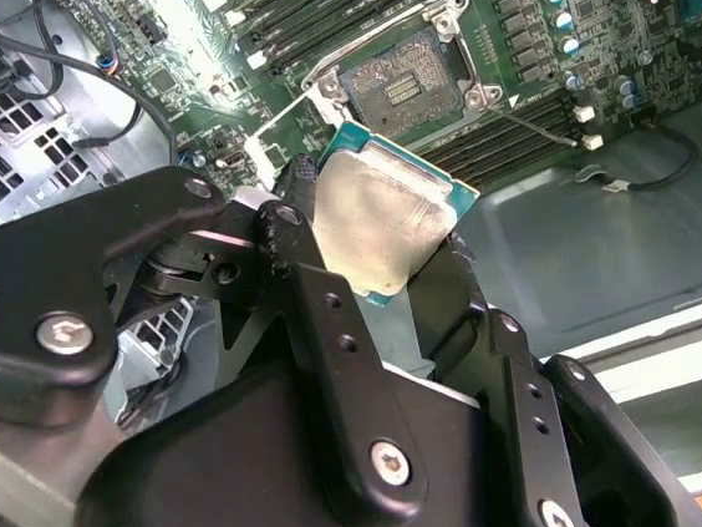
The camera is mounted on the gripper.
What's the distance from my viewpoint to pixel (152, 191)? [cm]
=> 9.4 centimeters
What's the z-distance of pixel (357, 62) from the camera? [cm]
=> 27.6 centimeters
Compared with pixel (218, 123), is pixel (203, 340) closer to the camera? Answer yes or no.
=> No
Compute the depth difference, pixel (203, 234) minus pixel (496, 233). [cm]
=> -20.3 centimeters
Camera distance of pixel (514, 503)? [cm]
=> 6.9 centimeters
